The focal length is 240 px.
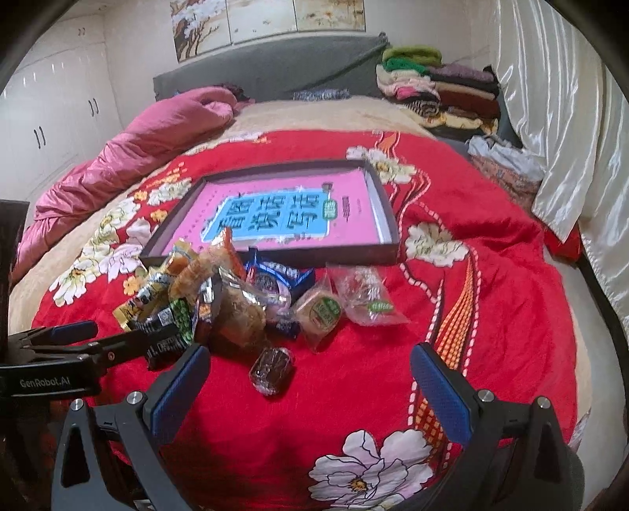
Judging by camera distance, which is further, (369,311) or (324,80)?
(324,80)

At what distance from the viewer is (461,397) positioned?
0.214 ft

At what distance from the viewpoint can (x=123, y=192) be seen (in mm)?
579

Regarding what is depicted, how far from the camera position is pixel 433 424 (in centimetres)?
13.6

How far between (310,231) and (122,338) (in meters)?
0.228

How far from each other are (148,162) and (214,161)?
0.362 m

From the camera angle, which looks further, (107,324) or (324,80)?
(324,80)

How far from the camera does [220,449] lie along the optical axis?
0.453ft

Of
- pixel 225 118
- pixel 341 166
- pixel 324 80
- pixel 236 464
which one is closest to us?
pixel 236 464

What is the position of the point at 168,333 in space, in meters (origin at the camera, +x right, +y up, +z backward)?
(-0.130, -0.053, -0.188)

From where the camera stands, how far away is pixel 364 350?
181mm

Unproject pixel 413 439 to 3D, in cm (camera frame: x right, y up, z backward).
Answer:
(7.4, -11.9, -13.4)

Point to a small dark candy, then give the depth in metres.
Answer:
[271, 370], 0.167 metres

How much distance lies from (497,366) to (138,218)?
537 millimetres

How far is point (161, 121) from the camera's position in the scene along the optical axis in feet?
1.949

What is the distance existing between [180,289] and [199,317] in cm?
6.0

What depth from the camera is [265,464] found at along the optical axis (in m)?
0.135

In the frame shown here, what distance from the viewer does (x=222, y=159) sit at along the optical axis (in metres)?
0.516
